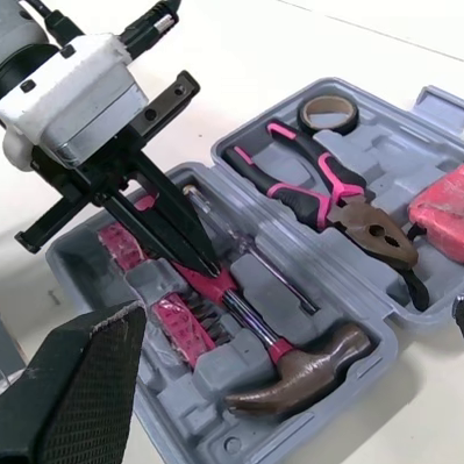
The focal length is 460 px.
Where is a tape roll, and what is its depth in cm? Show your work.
Pixel: (335, 113)
Endpoints: (298, 114), (358, 114)
Apparent size = 358 − 298 = 60 px
Real size ≈ 4.4 cm
Distance = focal length × real size / apparent size = 460 × 4.4 / 60 = 33.7 cm
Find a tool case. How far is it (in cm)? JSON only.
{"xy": [219, 451], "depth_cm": 21.0}
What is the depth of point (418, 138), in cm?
30.4
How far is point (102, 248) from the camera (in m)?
0.30
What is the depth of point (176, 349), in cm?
23.9
